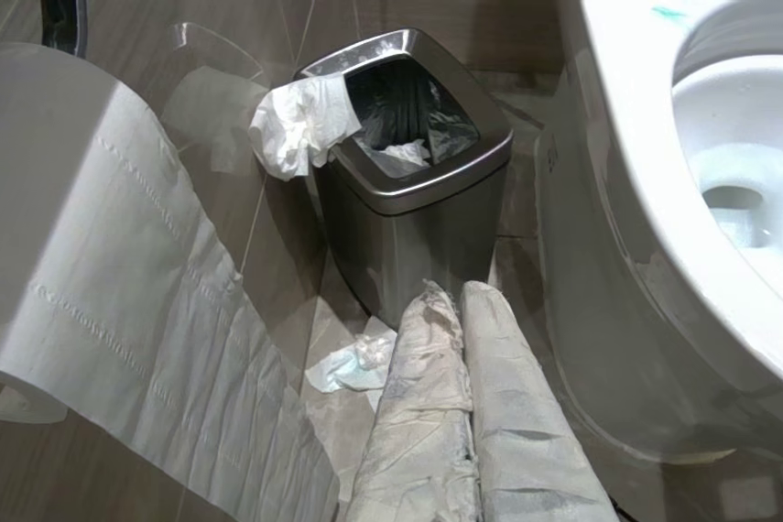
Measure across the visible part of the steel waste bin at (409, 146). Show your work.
Physical span ≈ 30.5 cm
Edge pixels: (380, 35), (447, 288)
Apparent span = √((447 − 380)² + (288 − 35)²) = 262 px
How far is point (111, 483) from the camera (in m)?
0.359
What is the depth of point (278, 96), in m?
0.612
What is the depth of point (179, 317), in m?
0.236
